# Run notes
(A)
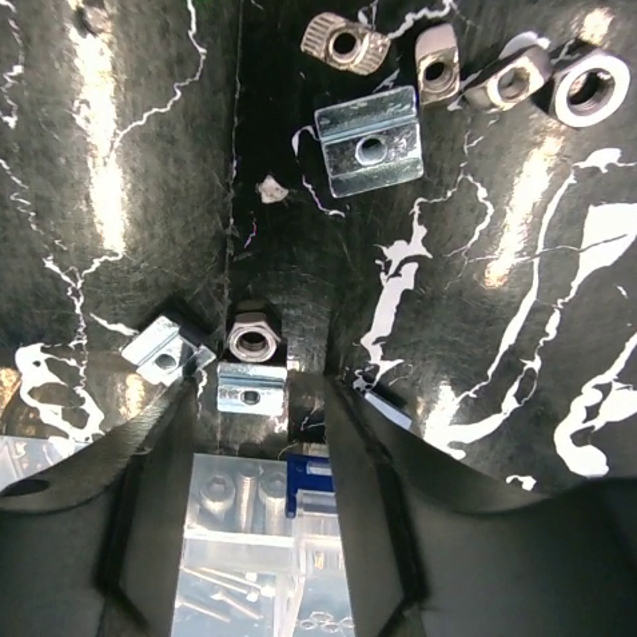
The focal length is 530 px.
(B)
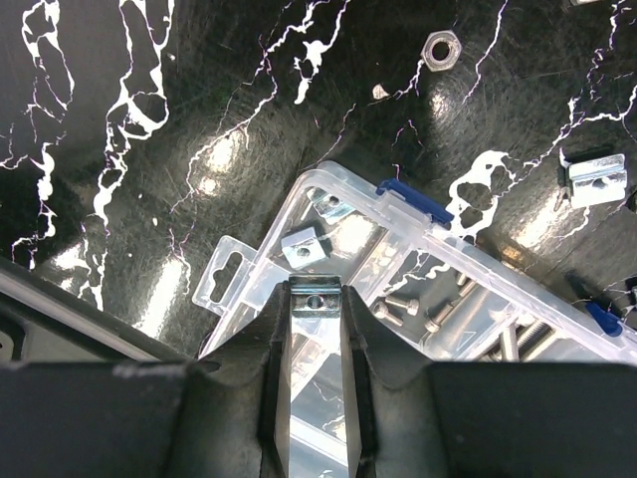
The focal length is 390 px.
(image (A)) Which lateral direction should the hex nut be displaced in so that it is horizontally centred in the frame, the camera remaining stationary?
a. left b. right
a.
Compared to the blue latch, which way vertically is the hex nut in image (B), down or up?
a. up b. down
a.
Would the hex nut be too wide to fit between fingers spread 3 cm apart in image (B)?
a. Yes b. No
b.
